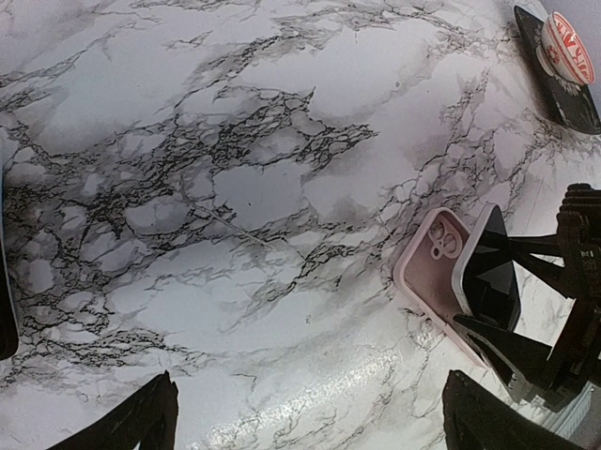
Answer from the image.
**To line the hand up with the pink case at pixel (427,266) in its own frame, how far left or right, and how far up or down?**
right 91 millimetres and down 32 millimetres

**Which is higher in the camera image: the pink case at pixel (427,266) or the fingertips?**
the pink case at pixel (427,266)

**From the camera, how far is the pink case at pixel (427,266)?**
228 millimetres

